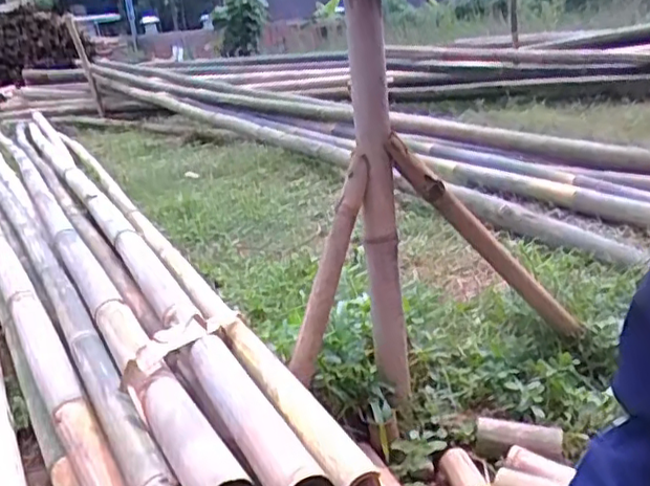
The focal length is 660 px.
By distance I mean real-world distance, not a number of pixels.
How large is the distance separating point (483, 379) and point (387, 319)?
239 mm

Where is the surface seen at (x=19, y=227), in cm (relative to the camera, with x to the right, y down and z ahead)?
(-88.6, -4.4, 192.6)

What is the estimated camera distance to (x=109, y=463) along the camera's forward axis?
0.879 metres

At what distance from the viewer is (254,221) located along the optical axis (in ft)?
6.526

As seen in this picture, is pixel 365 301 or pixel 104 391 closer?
pixel 104 391

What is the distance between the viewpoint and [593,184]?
1928 mm

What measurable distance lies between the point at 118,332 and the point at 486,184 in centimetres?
135.0

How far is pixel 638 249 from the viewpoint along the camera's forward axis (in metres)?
1.619

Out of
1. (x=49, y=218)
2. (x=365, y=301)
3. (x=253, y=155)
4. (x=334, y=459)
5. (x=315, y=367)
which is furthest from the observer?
(x=253, y=155)

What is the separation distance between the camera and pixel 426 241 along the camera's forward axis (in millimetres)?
1739

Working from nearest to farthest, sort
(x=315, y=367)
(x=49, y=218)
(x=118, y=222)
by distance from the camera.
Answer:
(x=315, y=367)
(x=118, y=222)
(x=49, y=218)

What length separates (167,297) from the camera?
3.591 feet

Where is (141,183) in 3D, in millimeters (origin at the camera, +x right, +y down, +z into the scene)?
(-672, -216, 2428)

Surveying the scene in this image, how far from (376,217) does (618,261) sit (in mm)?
791

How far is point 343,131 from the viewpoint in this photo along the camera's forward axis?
2577 millimetres

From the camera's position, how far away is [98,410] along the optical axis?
95.8 centimetres

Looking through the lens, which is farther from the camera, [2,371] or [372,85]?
[2,371]

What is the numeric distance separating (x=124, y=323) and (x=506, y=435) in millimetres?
643

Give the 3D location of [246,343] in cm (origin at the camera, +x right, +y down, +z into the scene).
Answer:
(-11.5, 14.8, 97.9)

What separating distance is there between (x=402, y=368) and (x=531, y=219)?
2.500 ft

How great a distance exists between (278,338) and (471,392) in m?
0.359

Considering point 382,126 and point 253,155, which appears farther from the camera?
point 253,155

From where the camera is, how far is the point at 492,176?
2076 millimetres
